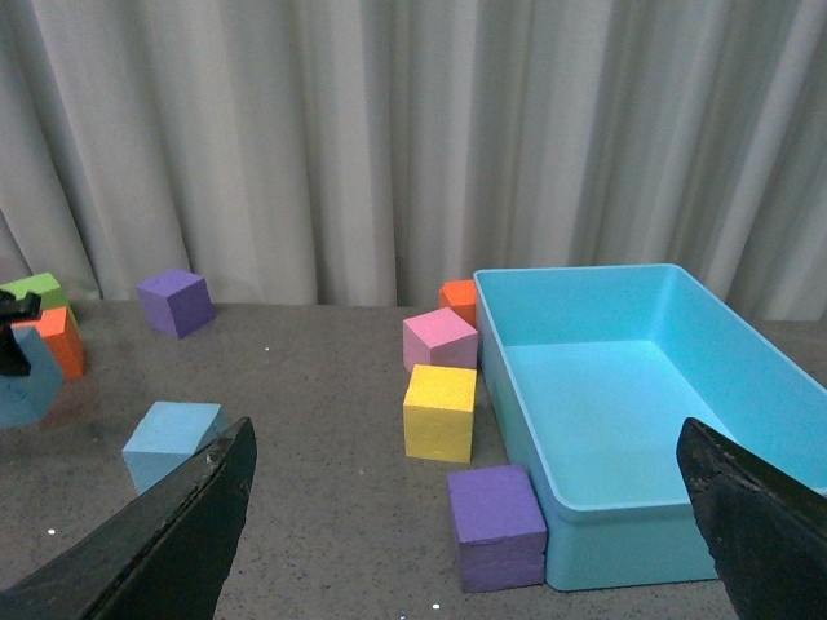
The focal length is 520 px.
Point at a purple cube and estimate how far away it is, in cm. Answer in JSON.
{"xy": [500, 535], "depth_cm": 33.4}
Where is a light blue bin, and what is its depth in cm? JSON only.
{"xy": [601, 355], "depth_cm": 60.5}
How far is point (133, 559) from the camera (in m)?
0.064
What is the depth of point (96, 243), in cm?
70.6
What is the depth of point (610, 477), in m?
0.447
